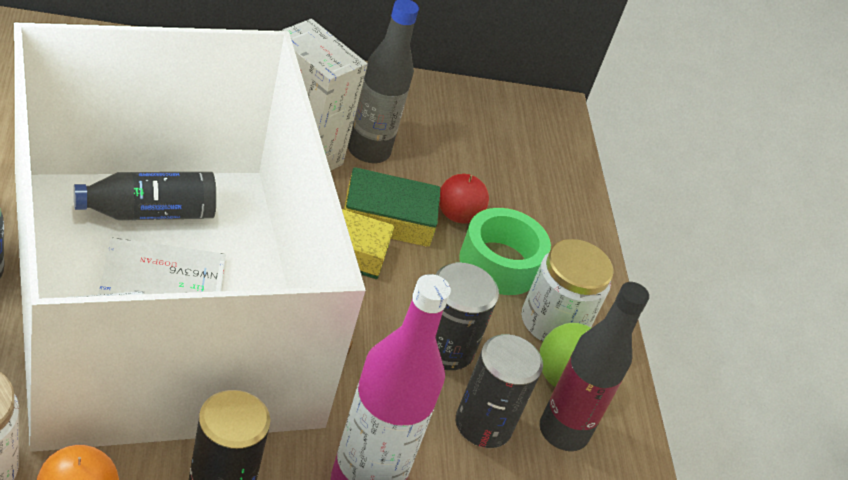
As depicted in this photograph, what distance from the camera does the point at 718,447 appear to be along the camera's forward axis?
2332 millimetres

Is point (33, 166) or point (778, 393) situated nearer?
point (33, 166)

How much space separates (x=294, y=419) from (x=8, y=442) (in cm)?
29.3

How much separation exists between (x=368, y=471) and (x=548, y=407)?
25.0 cm

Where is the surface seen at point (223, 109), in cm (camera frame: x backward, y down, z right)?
(-146.6, -15.6, -24.0)

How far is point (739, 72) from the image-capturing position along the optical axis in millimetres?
3282

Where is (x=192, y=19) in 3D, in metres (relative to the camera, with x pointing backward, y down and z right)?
(-1.718, -0.309, -0.324)

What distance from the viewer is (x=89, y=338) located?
1.106 meters

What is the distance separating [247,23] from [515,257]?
519 mm

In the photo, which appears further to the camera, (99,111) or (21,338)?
(99,111)

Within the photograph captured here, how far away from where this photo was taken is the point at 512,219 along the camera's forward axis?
1.542 m

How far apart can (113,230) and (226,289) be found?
0.154 meters

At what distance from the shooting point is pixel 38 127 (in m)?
1.416

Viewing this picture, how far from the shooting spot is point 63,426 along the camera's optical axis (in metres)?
1.189

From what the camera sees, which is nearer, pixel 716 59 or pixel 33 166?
pixel 33 166

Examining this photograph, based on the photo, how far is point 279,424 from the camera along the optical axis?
1280 mm

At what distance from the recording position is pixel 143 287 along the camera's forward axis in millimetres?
1368
